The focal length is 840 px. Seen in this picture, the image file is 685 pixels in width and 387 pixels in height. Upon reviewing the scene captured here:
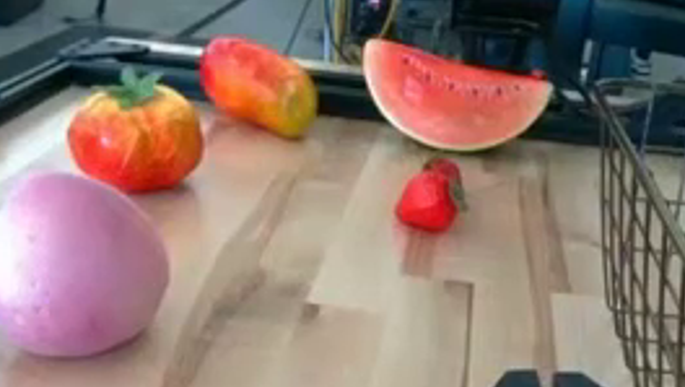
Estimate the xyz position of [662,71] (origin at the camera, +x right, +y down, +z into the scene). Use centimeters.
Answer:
(25.9, -9.9, 65.7)

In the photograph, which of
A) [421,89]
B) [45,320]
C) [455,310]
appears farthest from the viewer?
[421,89]

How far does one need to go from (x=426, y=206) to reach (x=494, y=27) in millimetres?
160

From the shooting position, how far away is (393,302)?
35.2 cm

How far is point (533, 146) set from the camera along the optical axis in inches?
19.63

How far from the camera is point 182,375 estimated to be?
30.5cm

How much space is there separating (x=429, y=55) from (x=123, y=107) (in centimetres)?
18.4

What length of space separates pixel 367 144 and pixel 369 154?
0.015m

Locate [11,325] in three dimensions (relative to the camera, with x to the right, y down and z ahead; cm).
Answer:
(-11.3, 4.7, 30.8)

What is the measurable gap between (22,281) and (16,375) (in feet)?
0.106

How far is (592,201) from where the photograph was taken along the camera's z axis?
0.439 m

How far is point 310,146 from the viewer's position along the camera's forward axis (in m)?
0.483

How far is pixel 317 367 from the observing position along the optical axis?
313 millimetres

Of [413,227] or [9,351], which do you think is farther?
[413,227]

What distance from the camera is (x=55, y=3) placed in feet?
10.740

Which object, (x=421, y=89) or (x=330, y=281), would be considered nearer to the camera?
(x=330, y=281)

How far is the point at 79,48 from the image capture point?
60.5 cm

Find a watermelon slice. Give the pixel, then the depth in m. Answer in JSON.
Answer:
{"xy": [457, 87], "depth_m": 0.499}
